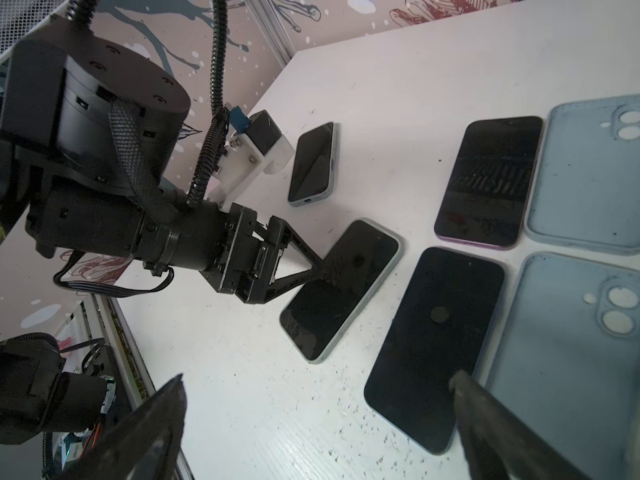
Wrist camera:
> Is the bare black phone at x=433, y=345 closer to the image's right edge than to its left edge?
A: no
B: yes
B: yes
> Someone directly behind the camera, looking where it looks, wants to face the bare black phone. Should they turn left or right?
A: right
B: left
A: right
